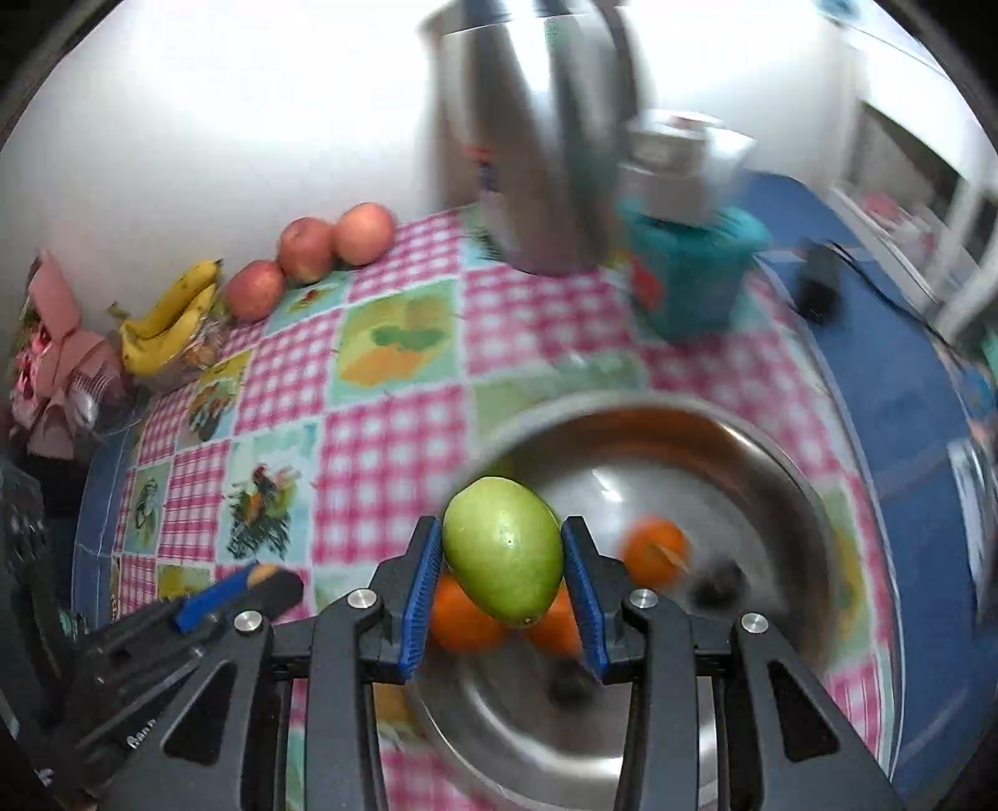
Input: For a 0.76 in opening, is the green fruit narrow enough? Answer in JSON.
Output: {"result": false}
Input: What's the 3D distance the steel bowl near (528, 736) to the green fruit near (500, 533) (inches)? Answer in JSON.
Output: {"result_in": 5.9}
